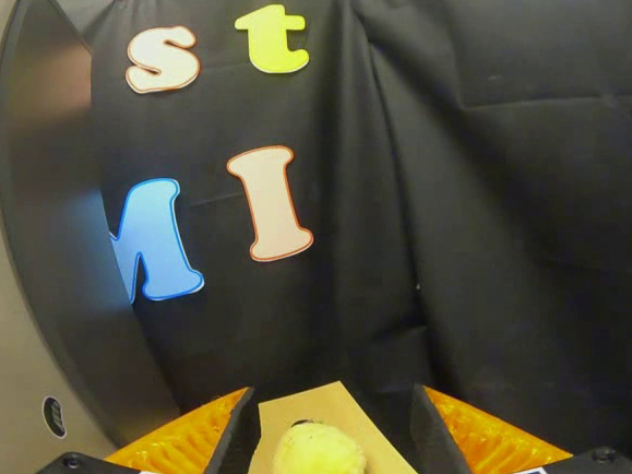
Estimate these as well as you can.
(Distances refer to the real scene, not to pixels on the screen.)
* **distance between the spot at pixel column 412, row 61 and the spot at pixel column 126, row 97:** 71.8cm
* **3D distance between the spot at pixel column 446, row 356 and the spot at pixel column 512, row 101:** 72.8cm
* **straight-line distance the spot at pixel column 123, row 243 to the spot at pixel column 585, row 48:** 111.0cm
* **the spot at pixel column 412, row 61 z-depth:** 77.5cm
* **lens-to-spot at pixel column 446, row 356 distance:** 82.7cm
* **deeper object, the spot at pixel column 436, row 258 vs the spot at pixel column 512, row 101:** the spot at pixel column 436, row 258
